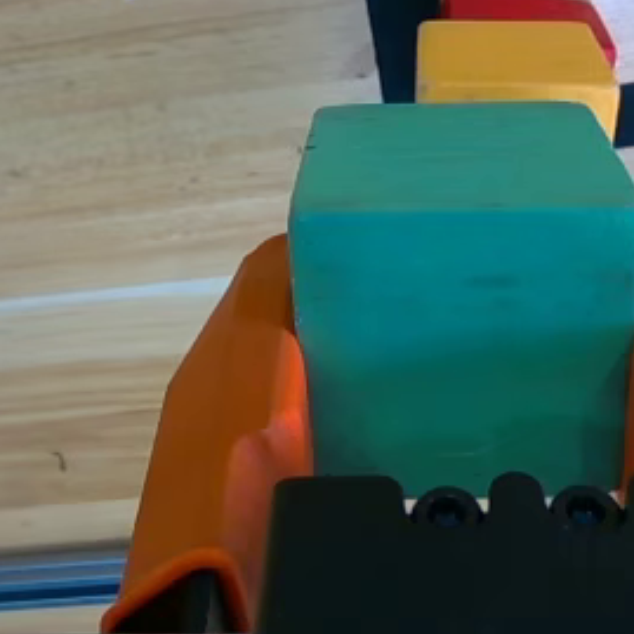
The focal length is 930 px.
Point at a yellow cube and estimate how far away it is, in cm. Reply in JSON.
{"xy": [470, 60], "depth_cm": 19.2}
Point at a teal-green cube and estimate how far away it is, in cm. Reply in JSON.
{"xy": [463, 236], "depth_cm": 10.9}
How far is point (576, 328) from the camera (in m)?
0.115
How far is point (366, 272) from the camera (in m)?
0.111
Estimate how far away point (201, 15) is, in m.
0.255
